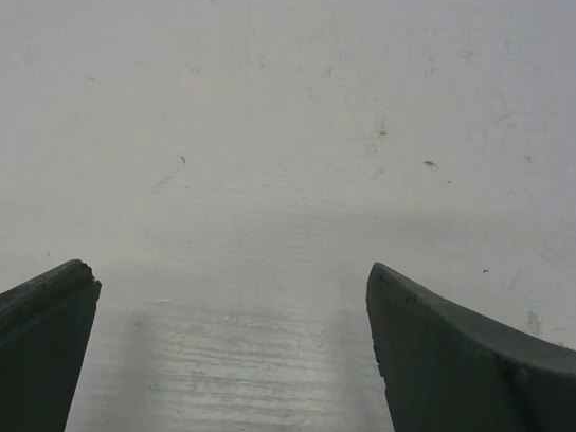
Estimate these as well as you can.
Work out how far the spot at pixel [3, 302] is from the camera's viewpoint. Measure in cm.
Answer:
9.5
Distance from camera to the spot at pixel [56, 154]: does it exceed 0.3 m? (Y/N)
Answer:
N
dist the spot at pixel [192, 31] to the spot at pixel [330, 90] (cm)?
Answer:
8.7
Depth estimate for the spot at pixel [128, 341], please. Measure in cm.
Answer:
17.7
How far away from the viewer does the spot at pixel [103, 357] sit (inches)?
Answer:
6.8
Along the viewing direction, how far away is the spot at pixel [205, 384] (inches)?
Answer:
6.8
